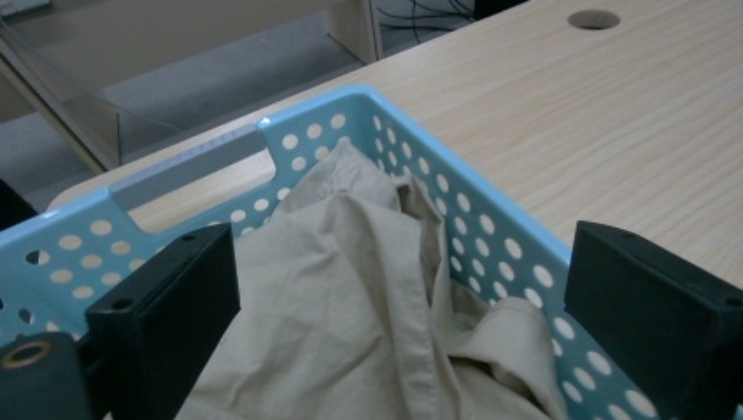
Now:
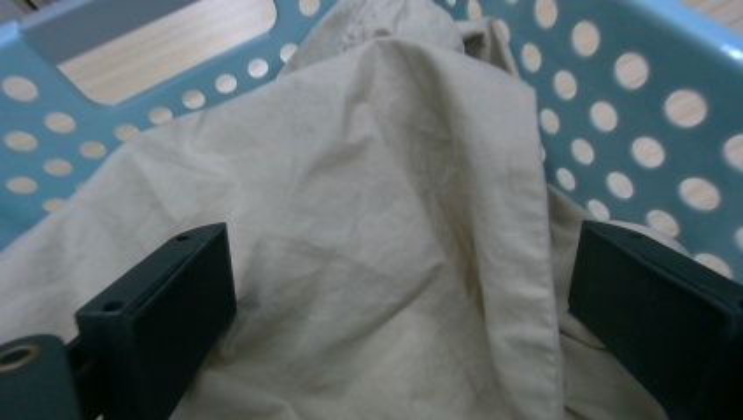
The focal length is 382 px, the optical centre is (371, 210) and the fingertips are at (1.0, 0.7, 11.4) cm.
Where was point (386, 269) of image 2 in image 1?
[345, 339]
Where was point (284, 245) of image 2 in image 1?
[279, 321]
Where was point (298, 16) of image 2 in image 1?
[291, 171]
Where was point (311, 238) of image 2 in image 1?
[296, 316]
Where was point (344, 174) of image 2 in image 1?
[320, 276]
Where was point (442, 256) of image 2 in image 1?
[382, 331]
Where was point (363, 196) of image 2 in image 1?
[332, 290]
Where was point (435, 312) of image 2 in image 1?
[377, 370]
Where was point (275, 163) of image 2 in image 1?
[275, 274]
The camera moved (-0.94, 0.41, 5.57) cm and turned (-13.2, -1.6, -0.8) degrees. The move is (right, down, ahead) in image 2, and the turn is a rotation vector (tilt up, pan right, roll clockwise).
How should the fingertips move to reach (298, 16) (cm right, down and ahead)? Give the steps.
In image 1: (291, 171)
Lens distortion: small
With the camera's turn undone = (291, 171) rotated by (13.2, 1.6, 0.8) degrees = (299, 78)
Disparity in y = 78 - 16 = 62 px
Pixels from centre = 78 - 210 = -132 px
Depth = (focal length * move down - pixels from centre * move ahead) / disparity = (382 * 0.41 - (-132) * 5.57) / 62 = (156.62 - (-735.24)) / 62 = 891.86 / 62 = 14.4 cm
Right of the camera = (x - centre x) * depth / focal length = (298 - 371) * 14.4 / 382 = -2.8 cm
Down from the camera = (y - centre y) * depth / focal length = (16 - 210) * 14.4 / 382 = -7.3 cm
From the fingertips = (right, down, depth) - fingertips = (-2.8, -7.3, 14.4) - (1.0, 0.7, 11.4) = (-3.8, -8.0, 3.0) cm
Would the fingertips close on that exact spot? no
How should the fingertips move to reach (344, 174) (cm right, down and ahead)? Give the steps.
In image 1: (320, 276)
Lens distortion: small, but the shift is too small to rely on once the turn is undone
Depth by eye ~ 12.5 cm
Right of the camera = (x - centre x) * depth / focal length = (344 - 371) * 12.5 / 382 = -0.9 cm
Down from the camera = (y - centre y) * depth / focal length = (174 - 210) * 12.5 / 382 = -1.2 cm
From the fingertips = (right, down, depth) - fingertips = (-0.9, -1.2, 12.5) - (1.0, 0.7, 11.4) = (-1.9, -1.9, 1.1) cm
Would the fingertips close on that exact spot? no
